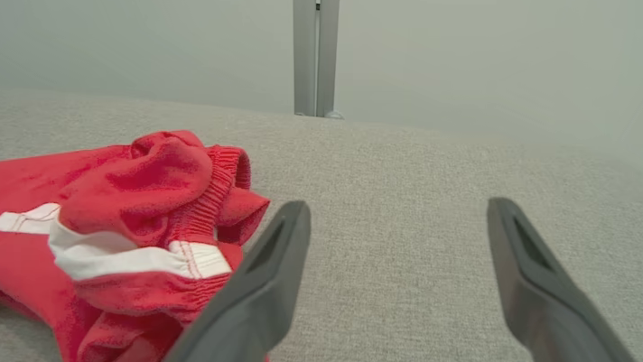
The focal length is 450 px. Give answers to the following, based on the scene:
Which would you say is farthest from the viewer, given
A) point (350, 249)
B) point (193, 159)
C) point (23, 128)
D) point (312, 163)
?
point (23, 128)

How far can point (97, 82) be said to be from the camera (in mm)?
869

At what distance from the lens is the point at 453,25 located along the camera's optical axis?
28.83 inches

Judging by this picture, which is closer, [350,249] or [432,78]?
[350,249]

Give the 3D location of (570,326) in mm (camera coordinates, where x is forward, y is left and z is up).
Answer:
(68, -40, -24)

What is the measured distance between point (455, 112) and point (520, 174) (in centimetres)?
42.2

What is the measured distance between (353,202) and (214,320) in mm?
274

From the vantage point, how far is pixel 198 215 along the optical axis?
0.742 feet

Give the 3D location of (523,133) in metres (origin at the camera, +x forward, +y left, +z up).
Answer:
(0.806, -0.384, 0.091)

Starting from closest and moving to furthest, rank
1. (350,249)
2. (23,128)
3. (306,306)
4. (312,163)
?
(306,306), (350,249), (312,163), (23,128)

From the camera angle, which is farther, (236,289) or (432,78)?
(432,78)

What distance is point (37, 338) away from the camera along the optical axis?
24.2cm

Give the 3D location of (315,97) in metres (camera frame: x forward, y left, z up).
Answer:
(0.832, 0.009, 0.155)

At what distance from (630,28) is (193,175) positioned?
78.4 centimetres

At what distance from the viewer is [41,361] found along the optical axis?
0.232 m

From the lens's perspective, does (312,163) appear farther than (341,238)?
Yes

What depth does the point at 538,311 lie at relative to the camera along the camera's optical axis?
0.243ft

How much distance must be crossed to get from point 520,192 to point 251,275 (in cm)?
34.8

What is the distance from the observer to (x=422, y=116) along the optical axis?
823 millimetres

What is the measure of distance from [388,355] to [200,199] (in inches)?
4.99

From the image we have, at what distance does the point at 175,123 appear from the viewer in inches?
18.18

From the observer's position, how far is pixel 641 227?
1.142 ft

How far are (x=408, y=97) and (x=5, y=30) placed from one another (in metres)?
0.723
